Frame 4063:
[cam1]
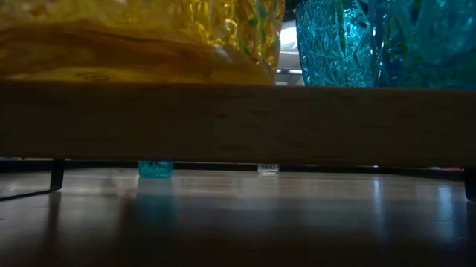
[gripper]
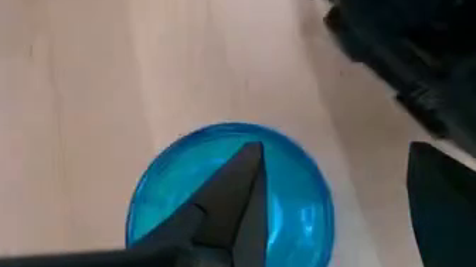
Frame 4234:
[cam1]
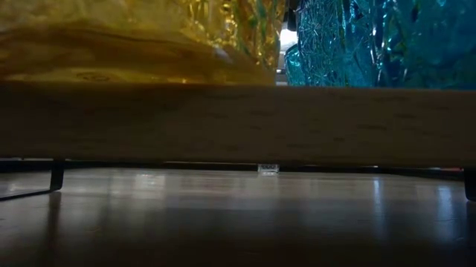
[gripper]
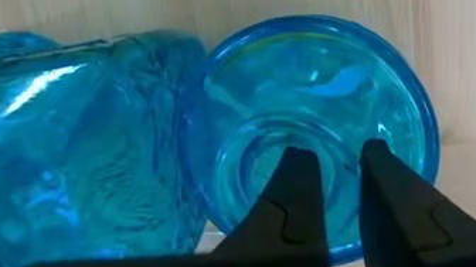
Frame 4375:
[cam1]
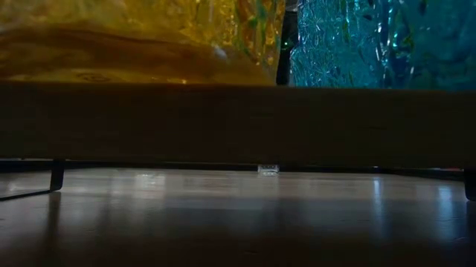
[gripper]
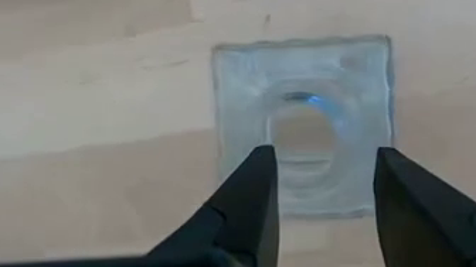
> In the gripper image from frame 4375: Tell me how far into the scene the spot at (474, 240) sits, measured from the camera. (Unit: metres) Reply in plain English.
Around 0.060 meters.
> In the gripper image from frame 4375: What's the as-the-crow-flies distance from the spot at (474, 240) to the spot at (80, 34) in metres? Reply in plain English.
About 0.202 meters, straight-line.
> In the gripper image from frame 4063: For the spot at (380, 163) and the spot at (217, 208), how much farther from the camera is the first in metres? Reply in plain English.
It's 0.158 meters farther away.
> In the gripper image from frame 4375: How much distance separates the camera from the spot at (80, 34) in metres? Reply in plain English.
About 0.222 meters.
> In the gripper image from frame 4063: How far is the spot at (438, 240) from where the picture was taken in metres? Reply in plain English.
The depth is 0.084 meters.
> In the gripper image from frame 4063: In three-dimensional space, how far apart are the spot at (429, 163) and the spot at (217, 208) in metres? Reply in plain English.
About 0.042 meters apart.
